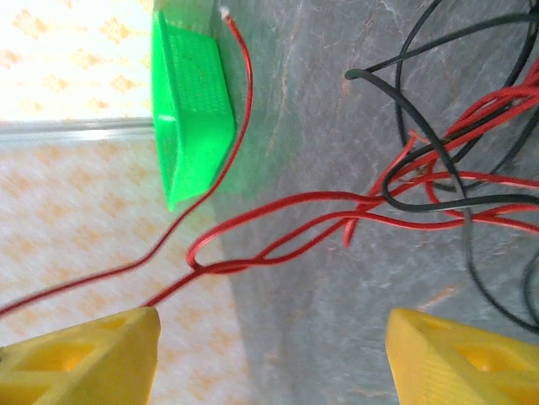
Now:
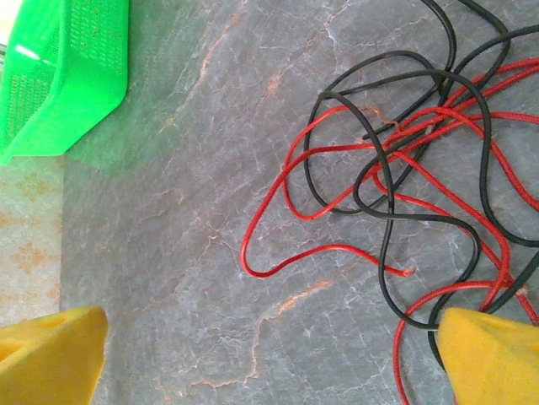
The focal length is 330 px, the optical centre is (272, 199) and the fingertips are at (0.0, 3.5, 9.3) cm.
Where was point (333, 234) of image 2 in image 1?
[446, 234]
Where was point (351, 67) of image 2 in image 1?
[410, 34]
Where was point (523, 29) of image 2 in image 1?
out of view
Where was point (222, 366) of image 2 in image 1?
[370, 376]
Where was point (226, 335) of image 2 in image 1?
[367, 345]
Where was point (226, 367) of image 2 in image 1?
[373, 377]
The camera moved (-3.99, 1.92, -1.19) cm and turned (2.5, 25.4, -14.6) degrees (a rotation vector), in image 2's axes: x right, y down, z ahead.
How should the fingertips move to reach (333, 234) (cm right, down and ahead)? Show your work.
In image 1: (446, 234)
Lens distortion: small
With the camera's turn undone = (446, 234) rotated by (-2.5, -25.4, 14.6) degrees = (274, 265)
Disparity in x = 274 − 333 = -59 px
Pixels from centre = 274 − 272 = 2 px
Depth = (focal length × move right − pixels from centre × move ahead) ÷ disparity = (330 × (-3.99) − 2 × (-1.19)) ÷ (-59) = (-1316.7 − (-2.38)) ÷ (-59) = -1314.32 ÷ (-59) = 22.3 cm
Right of the camera = (x − centre x) × depth ÷ focal length = (333 − 272) × 22.3 ÷ 330 = 4.1 cm
Down from the camera = (y − centre y) × depth ÷ focal length = (234 − 199) × 22.3 ÷ 330 = 2.4 cm
From the fingertips = (right, down, depth) − fingertips = (4.1, 2.4, 22.3) − (0.0, 3.5, 9.3) = (4.1, -1.1, 13.0) cm
If I closed now, would that point be between the fingertips? no
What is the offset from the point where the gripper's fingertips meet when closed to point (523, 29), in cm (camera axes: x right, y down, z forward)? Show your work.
In image 1: out of view, so can't triangulate
Depth by eye ≈ 16.0 cm
Right of the camera = (x − centre x) × depth ÷ focal length = (523 − 272) × 16.0 ÷ 330 = 12.2 cm
Down from the camera = (y − centre y) × depth ÷ focal length = (29 − 199) × 16.0 ÷ 330 = -8.2 cm
From the fingertips = (right, down, depth) − fingertips = (12.2, -8.2, 16.0) − (0.0, 3.5, 9.3) = (12.2, -11.7, 6.7) cm
If I closed now, would that point be between the fingertips? no
